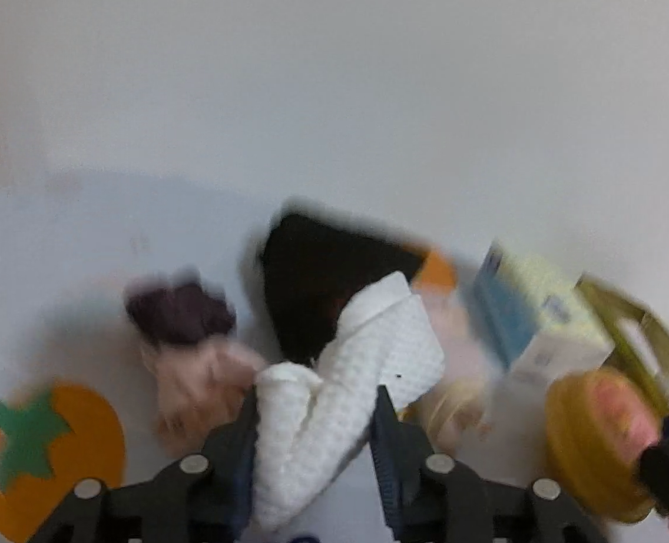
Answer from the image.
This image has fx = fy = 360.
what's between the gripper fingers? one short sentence A white textured cloth is between the gripper fingers.
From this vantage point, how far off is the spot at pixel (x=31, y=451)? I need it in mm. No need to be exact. 102 mm.
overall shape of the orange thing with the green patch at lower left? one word round
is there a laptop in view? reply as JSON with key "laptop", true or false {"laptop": false}
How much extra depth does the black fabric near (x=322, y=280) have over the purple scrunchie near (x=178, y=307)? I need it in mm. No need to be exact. 31 mm.
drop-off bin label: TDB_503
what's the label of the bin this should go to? TDB_503
